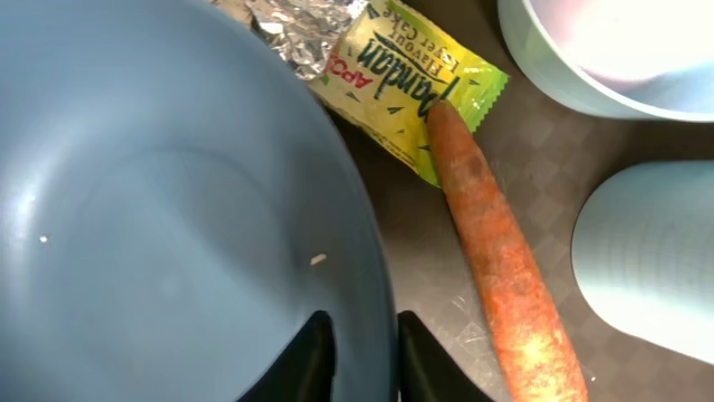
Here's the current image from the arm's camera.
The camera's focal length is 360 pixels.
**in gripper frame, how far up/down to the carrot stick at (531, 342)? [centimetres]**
Down by 3.1 centimetres

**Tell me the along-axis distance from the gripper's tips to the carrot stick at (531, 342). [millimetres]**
24 millimetres

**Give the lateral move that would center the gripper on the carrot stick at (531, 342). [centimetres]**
Right by 6.3 centimetres

